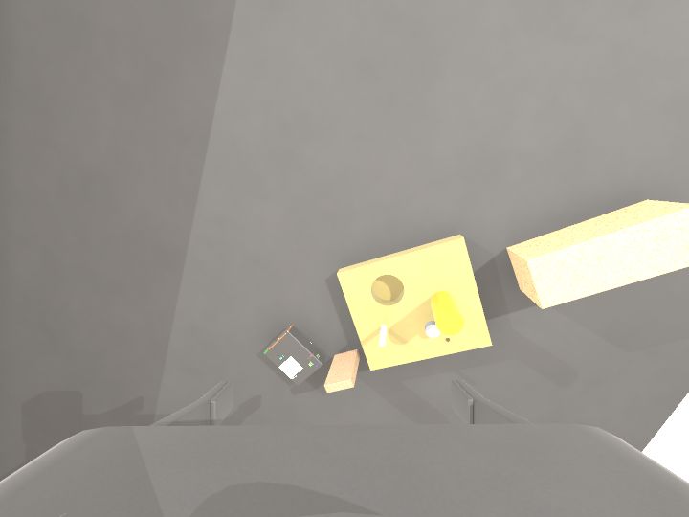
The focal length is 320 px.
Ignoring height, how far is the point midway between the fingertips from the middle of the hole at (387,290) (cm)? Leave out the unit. 2
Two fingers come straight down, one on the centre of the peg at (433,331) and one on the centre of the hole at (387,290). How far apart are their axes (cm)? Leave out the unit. 6
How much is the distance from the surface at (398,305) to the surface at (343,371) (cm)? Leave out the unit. 9
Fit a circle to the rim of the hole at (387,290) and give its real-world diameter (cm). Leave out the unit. 3
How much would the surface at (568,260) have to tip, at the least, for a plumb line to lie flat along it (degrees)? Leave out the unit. 90
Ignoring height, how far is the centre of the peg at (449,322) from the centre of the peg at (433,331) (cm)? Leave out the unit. 3
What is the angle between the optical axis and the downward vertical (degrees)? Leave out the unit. 17
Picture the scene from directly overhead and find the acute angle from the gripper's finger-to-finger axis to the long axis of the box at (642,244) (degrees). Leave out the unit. 23
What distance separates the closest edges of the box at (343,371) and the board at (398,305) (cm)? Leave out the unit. 1
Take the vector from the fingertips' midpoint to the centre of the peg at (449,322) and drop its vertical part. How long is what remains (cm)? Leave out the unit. 8
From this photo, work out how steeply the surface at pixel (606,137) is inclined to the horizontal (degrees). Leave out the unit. 0
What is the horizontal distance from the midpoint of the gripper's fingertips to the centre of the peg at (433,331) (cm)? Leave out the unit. 8
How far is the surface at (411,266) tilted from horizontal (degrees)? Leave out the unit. 0
